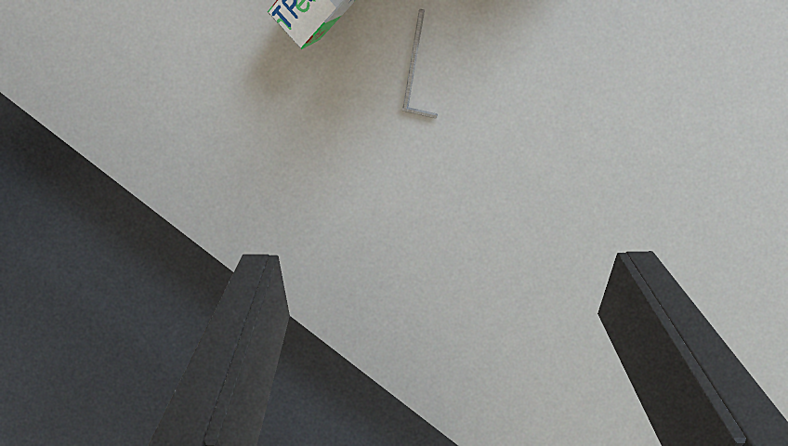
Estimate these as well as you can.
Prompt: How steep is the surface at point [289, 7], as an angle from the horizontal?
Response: 0°

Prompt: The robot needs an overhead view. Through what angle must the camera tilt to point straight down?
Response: 34°

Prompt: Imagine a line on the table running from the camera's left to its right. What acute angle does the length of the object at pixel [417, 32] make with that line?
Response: 81°

